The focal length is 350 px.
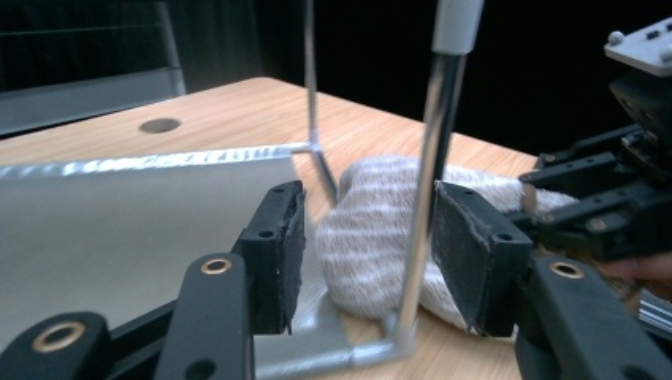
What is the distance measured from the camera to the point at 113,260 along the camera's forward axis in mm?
248

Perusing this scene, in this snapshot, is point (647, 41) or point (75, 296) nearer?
point (647, 41)

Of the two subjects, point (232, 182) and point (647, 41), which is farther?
point (232, 182)

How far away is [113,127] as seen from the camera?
44.2cm

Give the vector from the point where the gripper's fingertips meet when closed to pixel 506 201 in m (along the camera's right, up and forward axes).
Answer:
(0.082, 0.002, 0.072)

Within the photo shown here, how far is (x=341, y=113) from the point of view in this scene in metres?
0.510

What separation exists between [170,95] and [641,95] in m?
1.819

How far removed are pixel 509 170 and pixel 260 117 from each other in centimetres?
32.6

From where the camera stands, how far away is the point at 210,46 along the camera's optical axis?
1.975 metres

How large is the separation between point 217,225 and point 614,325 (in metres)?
0.273

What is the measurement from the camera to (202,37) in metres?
1.916

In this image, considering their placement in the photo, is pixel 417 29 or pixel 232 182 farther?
pixel 417 29

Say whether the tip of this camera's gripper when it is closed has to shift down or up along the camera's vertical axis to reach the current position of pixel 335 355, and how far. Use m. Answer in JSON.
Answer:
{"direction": "down", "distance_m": 0.087}

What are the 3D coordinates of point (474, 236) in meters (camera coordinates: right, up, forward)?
(0.032, -0.010, 0.079)

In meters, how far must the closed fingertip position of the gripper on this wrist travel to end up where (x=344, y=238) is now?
0.091

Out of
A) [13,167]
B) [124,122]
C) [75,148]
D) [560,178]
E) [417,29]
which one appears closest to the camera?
[560,178]

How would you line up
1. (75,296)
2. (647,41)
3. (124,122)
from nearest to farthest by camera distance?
(647,41)
(75,296)
(124,122)

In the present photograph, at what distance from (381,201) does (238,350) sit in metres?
0.163

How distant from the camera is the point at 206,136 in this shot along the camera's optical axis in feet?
1.398

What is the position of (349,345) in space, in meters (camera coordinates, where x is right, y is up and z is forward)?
(0.007, -0.091, 0.201)

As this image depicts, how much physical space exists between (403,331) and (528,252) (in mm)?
139

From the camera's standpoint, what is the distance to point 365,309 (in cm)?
20.6

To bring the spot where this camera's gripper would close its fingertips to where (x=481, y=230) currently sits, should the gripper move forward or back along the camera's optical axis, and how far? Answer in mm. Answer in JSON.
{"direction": "back", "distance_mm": 35}

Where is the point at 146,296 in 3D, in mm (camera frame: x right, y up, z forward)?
(-124, -69, 223)

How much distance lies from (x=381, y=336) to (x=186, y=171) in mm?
258

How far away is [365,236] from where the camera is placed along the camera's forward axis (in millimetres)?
202

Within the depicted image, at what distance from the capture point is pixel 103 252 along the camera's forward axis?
25.4cm
